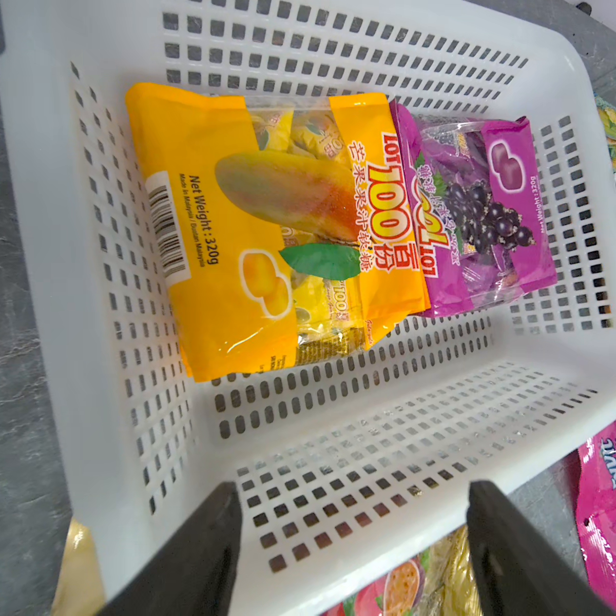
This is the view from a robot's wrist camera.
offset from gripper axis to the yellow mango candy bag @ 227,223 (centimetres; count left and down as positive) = (5.9, -4.4)
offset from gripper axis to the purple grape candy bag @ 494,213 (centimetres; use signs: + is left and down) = (-10.8, -2.7)
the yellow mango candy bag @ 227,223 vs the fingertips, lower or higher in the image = higher
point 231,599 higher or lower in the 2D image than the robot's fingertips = lower
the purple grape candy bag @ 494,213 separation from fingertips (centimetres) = 22.8
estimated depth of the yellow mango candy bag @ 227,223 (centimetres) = 16.8
